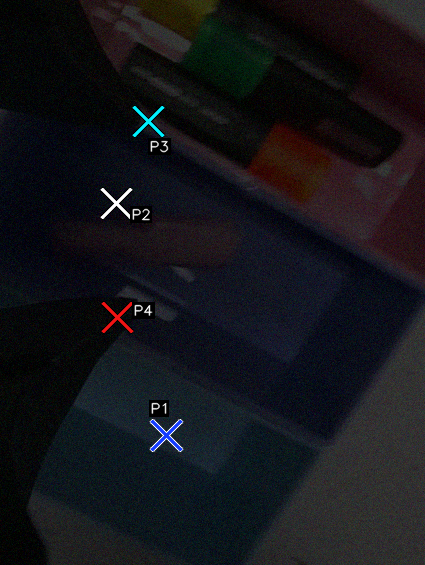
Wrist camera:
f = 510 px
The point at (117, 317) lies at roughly 124 mm from the camera.
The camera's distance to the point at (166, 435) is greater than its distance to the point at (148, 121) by 112 mm.
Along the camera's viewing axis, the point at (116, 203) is 243 mm out.
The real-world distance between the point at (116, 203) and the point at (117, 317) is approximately 131 mm.
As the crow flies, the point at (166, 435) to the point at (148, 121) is 176 mm.
